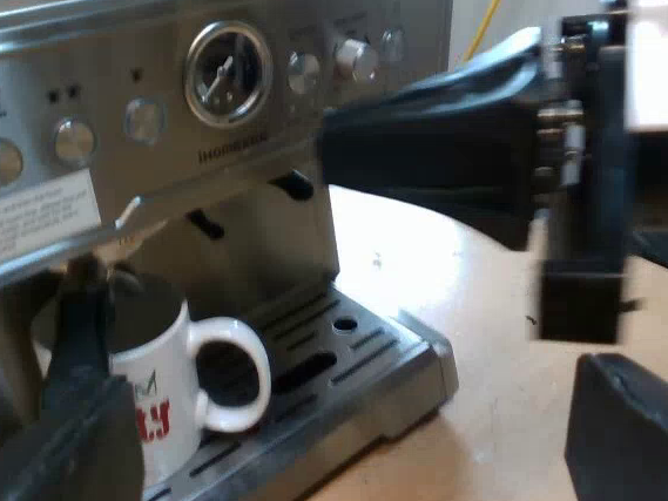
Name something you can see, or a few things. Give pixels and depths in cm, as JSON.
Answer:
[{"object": "white mug", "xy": [171, 393], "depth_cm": 38.3}, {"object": "espresso machine", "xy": [100, 87], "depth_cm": 27.2}]

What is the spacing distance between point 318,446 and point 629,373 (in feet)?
1.148

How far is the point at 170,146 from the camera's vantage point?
30.4cm

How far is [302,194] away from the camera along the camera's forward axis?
43.5 cm

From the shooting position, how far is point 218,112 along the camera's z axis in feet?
1.031

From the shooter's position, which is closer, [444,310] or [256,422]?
[256,422]

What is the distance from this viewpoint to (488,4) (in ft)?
4.456

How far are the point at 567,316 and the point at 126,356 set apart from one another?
0.843 ft

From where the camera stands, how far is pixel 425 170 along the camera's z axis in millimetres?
213

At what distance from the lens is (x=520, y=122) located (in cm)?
19.2

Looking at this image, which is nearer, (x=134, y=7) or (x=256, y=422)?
(x=134, y=7)

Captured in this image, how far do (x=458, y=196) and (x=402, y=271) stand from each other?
474 mm

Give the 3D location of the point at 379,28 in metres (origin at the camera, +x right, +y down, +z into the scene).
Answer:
(0.023, -0.111, 0.360)

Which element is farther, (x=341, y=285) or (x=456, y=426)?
(x=341, y=285)

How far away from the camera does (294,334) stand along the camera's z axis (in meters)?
0.513

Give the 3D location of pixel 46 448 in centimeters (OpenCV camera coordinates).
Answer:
(-3.6, 2.5, 8.9)

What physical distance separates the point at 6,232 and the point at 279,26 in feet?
0.475

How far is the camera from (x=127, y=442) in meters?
0.112
